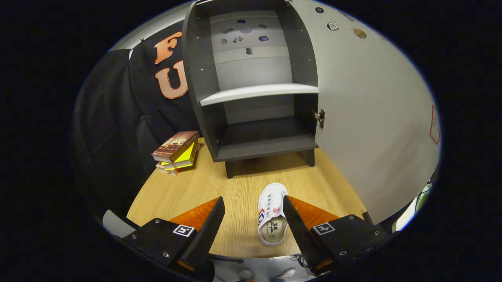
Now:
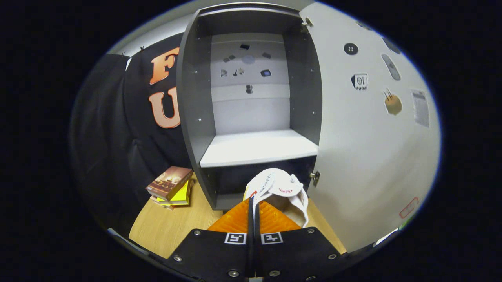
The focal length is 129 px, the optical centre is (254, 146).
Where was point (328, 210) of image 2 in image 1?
[340, 153]
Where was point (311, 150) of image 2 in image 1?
[312, 88]
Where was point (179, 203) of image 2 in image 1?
[183, 164]
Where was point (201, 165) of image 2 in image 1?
[202, 103]
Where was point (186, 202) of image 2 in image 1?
[190, 163]
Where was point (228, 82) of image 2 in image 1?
[228, 47]
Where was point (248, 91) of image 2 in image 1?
[248, 53]
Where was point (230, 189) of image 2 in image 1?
[233, 138]
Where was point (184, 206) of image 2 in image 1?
[188, 169]
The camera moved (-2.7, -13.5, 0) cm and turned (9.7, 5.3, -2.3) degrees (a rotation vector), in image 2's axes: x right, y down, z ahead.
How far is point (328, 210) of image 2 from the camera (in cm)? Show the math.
In image 1: (340, 153)
Lens distortion: too large to triangulate
Depth by eye ≈ 28.0 cm
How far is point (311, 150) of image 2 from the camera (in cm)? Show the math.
In image 1: (312, 88)
Lens distortion: too large to triangulate
Depth by eye ≈ 34.6 cm
